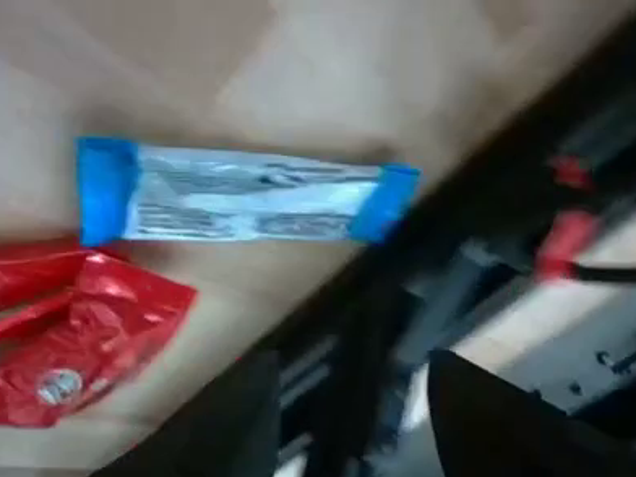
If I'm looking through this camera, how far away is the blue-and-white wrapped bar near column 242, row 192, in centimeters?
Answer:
15.0 cm.
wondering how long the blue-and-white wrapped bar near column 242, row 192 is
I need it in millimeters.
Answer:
103 mm.
